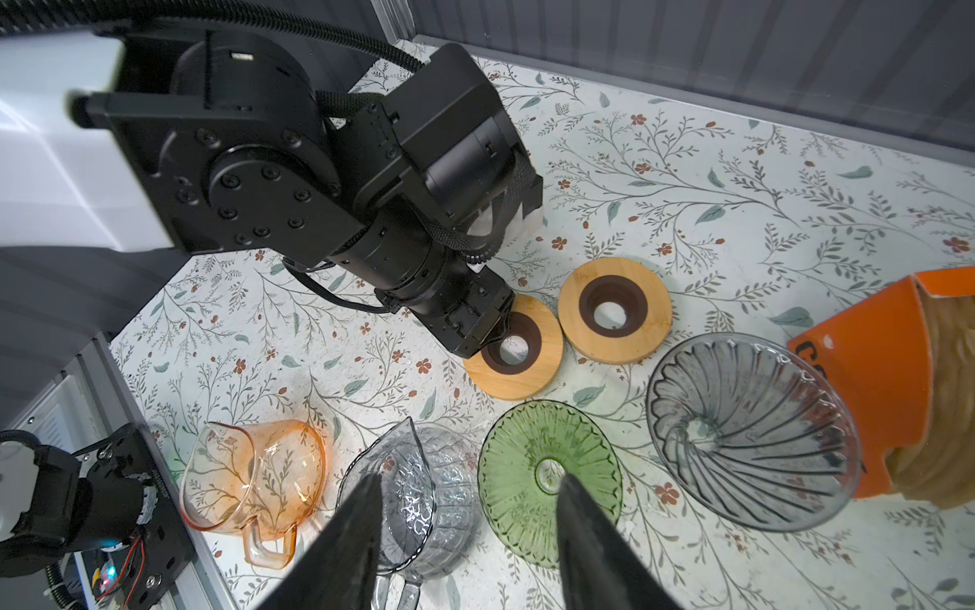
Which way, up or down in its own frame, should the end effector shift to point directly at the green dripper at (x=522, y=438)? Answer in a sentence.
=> You'd move down.
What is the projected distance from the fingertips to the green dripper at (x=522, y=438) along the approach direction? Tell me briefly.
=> Still 13.3 centimetres.
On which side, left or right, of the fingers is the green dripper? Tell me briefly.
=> Right, no doubt.
